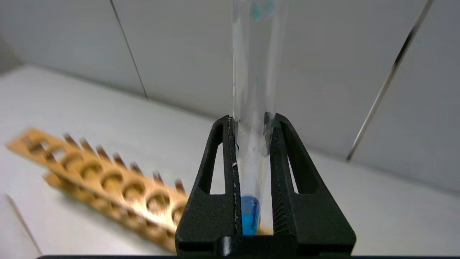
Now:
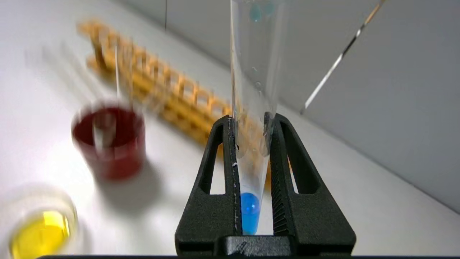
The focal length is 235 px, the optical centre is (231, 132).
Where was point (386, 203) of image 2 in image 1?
out of view
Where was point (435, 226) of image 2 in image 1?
out of view
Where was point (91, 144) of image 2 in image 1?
out of view
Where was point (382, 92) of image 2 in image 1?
out of view
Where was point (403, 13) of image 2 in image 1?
out of view
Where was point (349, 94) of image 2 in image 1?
[421, 120]
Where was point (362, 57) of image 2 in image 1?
[429, 60]
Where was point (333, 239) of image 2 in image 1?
on the gripper
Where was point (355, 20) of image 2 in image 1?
[399, 7]
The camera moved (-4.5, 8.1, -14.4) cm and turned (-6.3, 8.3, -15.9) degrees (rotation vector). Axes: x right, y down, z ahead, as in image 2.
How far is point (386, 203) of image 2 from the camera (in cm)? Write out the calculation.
In image 1: out of view, so can't triangulate
Estimated depth ≈ 44.0 cm
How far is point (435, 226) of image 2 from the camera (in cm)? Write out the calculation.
In image 1: out of view, so can't triangulate
Estimated depth ≈ 43.9 cm
